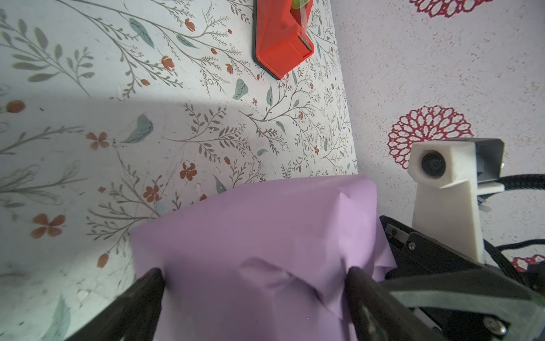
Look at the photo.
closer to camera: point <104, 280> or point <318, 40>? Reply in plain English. Should be point <104, 280>.
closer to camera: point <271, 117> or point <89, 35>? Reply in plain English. Should be point <89, 35>.
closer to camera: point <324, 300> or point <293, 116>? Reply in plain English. Should be point <324, 300>.
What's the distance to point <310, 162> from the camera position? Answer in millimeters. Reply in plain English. Approximately 343 millimeters.
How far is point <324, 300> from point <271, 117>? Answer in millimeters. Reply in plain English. Around 224 millimeters, point to point.
